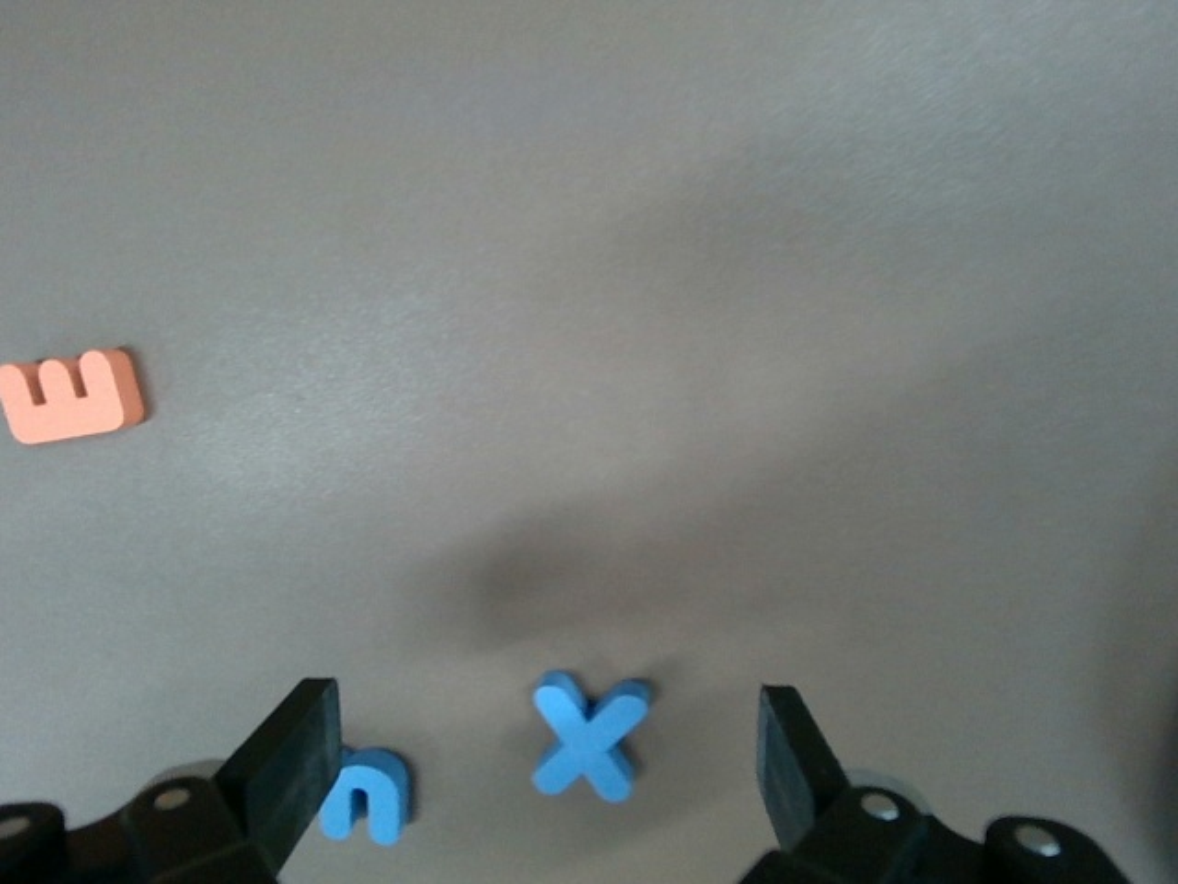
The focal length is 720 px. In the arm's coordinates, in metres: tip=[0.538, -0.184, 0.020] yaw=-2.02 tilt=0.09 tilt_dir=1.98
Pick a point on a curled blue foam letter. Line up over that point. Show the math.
Curled blue foam letter: pixel (370, 790)
Spot straight below the gripper: (560, 673)
Gap right in the picture ≈ -0.052 m
Gap up in the picture ≈ -0.033 m
Picture right, in the arm's axes = (cos(yaw), sin(yaw)) = (cos(-2.02), sin(-2.02)) = (-0.434, -0.901)
Picture up, in the arm's axes = (-sin(yaw), cos(yaw)) = (0.901, -0.434)
Move = gap right × picture right + gap up × picture up = -0.052 × (-0.434, -0.901) + (-0.033) × (0.901, -0.434) = (-0.007, 0.061) m
New position = tip + move = (0.538, -0.184) + (-0.007, 0.061) = (0.531, -0.123) m
Distance to move = √((-0.007)² + 0.061²) = 0.061 m
Already lined up (within 0.02 m)? 0.061 ≥ 0.02, so no
